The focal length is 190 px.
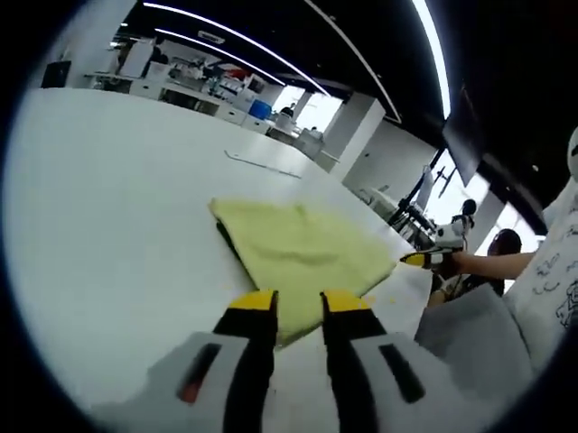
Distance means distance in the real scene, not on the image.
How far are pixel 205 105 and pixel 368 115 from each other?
364.3cm

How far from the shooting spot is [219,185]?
12.95 inches

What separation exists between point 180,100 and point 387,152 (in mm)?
5166

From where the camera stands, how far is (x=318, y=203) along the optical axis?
0.542 m

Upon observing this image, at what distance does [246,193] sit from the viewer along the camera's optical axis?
0.357 metres

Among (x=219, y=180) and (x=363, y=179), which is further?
(x=363, y=179)

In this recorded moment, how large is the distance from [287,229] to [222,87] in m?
6.767

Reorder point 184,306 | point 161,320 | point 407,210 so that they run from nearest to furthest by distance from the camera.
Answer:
point 161,320, point 184,306, point 407,210

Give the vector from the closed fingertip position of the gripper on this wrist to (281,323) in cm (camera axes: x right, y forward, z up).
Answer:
(-1.3, 3.9, -6.0)

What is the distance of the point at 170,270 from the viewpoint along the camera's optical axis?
14.4cm

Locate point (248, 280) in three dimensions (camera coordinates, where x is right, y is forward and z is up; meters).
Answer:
(-0.053, 0.192, -0.076)

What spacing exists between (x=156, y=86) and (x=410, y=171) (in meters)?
5.536

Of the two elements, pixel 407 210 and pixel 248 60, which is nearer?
pixel 407 210

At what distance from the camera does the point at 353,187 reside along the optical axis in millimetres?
5416

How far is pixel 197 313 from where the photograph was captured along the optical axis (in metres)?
0.127

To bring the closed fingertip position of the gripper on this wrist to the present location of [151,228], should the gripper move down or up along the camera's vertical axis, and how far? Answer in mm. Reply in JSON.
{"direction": "up", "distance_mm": 31}

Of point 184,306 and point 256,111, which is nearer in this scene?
point 184,306

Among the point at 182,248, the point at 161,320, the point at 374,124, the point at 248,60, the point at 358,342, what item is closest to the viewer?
the point at 358,342

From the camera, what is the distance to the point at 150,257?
0.455 feet

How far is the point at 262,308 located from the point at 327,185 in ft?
2.544

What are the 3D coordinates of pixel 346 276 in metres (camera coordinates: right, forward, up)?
(0.080, 0.292, -0.107)

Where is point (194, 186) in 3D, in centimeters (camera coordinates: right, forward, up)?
(-17.0, 28.1, 4.1)

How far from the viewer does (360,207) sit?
2.743 feet

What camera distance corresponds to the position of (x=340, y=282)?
0.888 feet

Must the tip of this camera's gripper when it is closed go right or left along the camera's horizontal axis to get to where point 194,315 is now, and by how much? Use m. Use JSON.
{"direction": "left", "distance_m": 0.083}

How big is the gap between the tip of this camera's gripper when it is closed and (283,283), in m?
0.095

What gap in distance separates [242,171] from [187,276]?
13.02 inches
